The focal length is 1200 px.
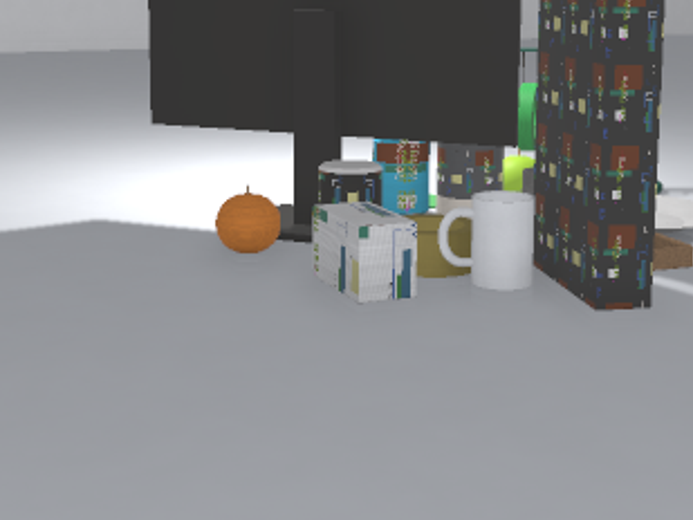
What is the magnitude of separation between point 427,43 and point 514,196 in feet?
0.835

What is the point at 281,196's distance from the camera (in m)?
1.774

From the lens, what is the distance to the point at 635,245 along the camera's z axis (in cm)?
117.6

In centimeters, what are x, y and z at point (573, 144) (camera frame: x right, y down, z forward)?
(23.3, -11.8, 122.1)

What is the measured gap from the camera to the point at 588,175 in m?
1.183

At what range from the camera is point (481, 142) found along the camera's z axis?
1.440 meters

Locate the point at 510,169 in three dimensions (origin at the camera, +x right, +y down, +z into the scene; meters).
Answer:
(0.228, -0.126, 1.660)

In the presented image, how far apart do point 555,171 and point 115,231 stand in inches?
22.80

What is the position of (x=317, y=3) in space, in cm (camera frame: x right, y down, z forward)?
(-3.7, -32.1, 148.6)

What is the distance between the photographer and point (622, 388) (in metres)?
0.968

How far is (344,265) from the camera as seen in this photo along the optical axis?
123.6 cm

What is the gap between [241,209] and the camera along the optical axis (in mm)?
1384

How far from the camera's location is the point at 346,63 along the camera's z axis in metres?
1.488

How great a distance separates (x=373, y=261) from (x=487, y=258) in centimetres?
13.3

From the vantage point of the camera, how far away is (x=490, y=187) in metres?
1.540
